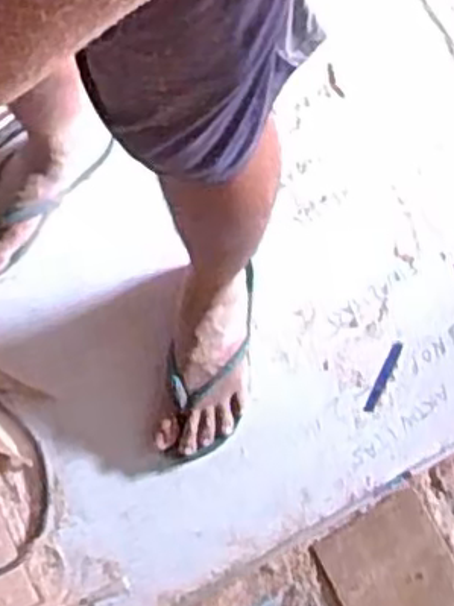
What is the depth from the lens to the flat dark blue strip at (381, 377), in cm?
110.9
